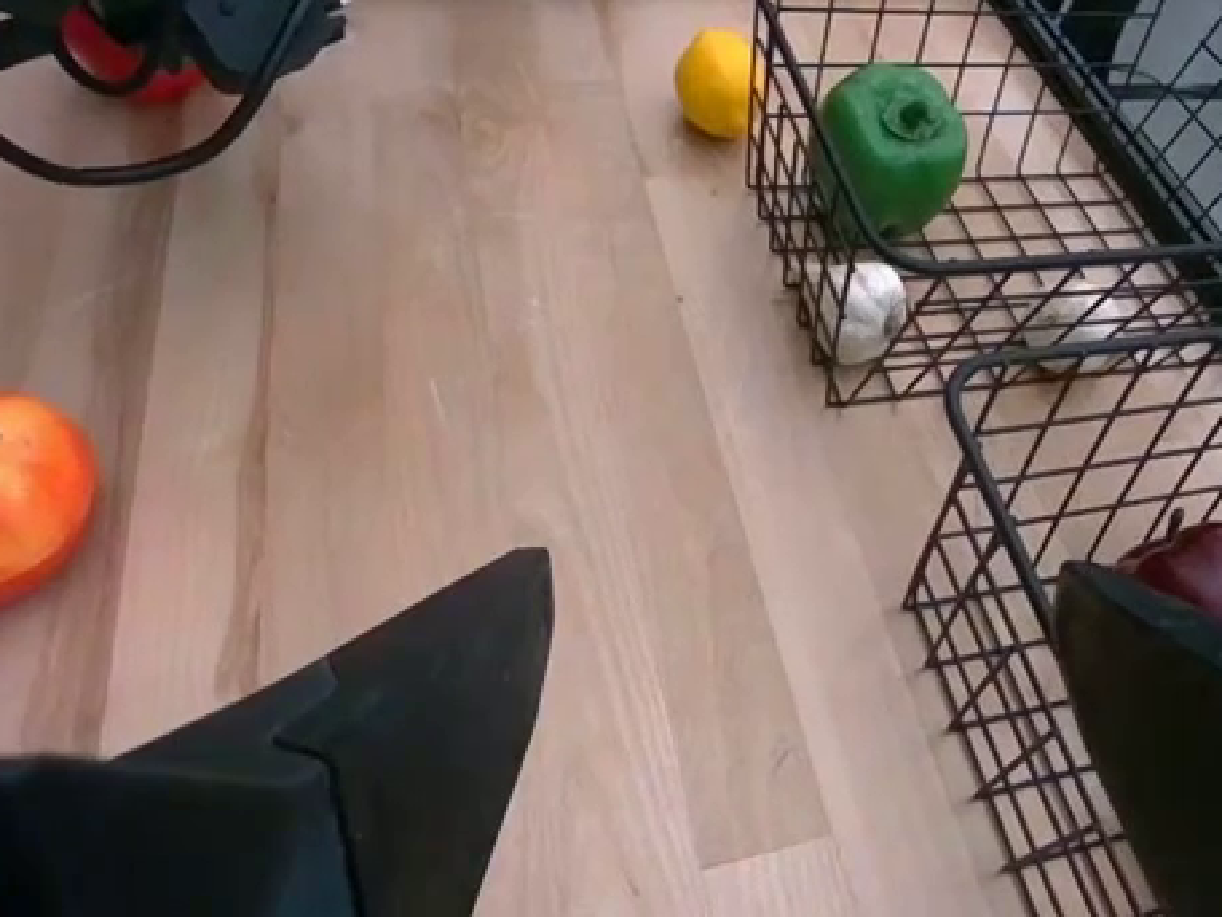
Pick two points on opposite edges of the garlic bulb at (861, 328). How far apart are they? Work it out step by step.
True size ~ 4.8 cm
Opposite edges: (861, 264), (861, 363)
Apparent size = 363 - 264 = 99 px
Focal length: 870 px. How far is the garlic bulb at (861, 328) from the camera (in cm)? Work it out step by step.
Depth = focal length * true size / apparent size = 870 * 4.8 / 99 = 42.2 cm
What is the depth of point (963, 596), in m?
0.305
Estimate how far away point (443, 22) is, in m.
0.540
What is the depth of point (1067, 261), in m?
0.308
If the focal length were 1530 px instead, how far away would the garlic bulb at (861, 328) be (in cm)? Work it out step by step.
Depth = focal length * true size / apparent size = 1530 * 4.8 / 99 = 74.2 cm
